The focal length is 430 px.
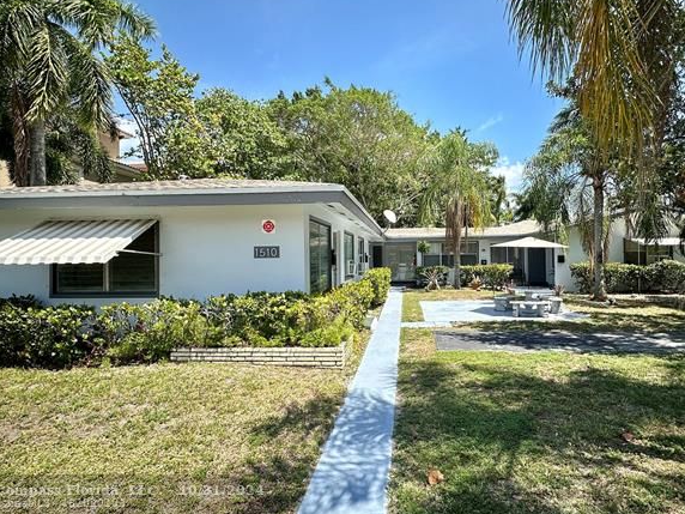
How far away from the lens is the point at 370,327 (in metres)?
12.8

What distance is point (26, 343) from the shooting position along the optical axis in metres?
8.43

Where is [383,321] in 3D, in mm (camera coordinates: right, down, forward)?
(1430, 2158, 14301)

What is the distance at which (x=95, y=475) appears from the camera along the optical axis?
461 cm

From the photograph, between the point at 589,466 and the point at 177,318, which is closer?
the point at 589,466

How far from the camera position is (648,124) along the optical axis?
3.53m

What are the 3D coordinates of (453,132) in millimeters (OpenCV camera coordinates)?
(6738, -7521, 25255)

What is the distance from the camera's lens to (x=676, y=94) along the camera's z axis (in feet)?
13.9

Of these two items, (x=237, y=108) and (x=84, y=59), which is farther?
(x=237, y=108)

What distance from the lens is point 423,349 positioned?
994 centimetres

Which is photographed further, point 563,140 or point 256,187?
point 563,140

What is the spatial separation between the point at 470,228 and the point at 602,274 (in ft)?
26.2

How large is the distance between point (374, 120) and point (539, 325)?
2052cm

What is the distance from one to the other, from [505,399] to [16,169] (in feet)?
62.9

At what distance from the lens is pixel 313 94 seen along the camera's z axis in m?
34.7

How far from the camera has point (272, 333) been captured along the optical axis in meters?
8.53

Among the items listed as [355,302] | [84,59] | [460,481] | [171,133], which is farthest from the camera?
[171,133]

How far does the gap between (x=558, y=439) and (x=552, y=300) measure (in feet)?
37.8

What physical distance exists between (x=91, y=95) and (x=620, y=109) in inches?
615

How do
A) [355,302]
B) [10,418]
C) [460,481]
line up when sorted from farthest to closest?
[355,302] > [10,418] > [460,481]

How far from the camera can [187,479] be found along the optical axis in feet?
14.5

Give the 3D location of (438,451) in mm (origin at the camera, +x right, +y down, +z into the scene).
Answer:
(1096, 2175, 4751)

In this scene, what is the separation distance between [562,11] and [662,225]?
19397 mm
